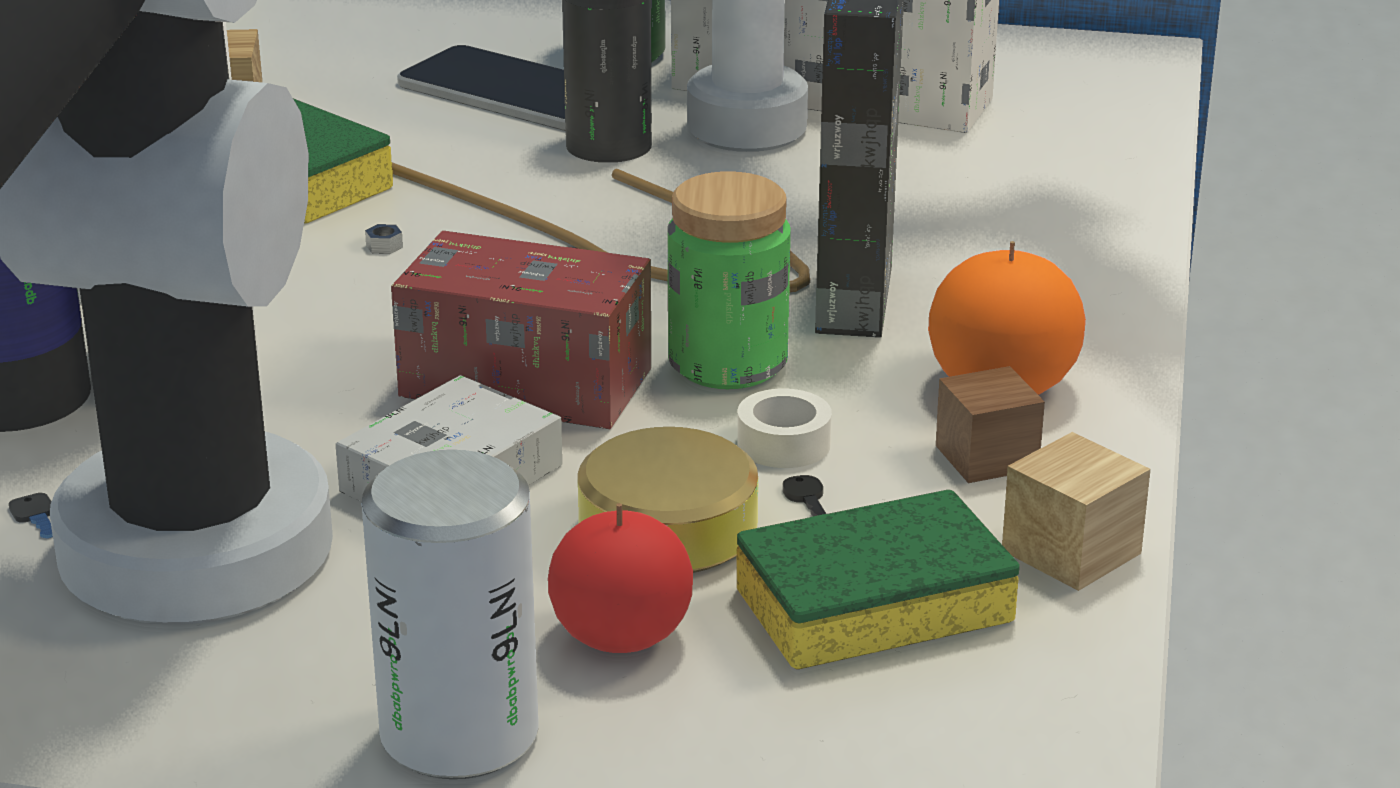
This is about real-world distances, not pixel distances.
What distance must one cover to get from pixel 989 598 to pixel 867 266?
0.283 metres

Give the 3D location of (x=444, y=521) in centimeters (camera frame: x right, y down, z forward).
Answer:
(-9.8, 4.9, 92.8)

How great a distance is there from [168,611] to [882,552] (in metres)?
0.319

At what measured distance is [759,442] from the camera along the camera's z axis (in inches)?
47.13

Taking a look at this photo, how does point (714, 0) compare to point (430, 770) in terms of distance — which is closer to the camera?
point (430, 770)

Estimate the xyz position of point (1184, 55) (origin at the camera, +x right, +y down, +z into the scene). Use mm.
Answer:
(340, -237, 1691)

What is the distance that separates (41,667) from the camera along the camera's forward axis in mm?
1051

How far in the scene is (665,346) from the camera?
131.2 cm

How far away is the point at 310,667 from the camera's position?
3.451 ft

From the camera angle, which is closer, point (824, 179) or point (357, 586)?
point (357, 586)

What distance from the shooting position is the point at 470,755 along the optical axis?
0.974 m

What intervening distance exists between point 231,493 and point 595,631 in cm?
18.2

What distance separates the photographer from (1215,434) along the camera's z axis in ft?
9.684

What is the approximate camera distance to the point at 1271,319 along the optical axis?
3.218 m

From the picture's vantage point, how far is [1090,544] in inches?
43.20

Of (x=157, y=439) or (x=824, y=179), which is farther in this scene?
(x=824, y=179)

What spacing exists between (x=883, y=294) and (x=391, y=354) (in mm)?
268
